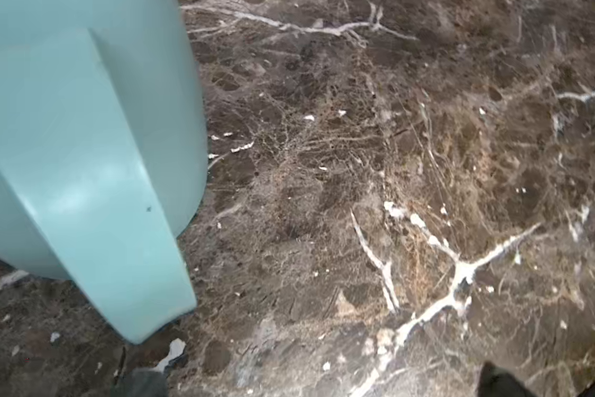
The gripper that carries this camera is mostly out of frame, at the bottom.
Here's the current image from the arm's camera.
- hmm, the teal watering can at [10, 81]... left of my hand or right?
- left
- Depth estimate for the teal watering can at [10, 81], please. Roughly is fine.
- 3 inches
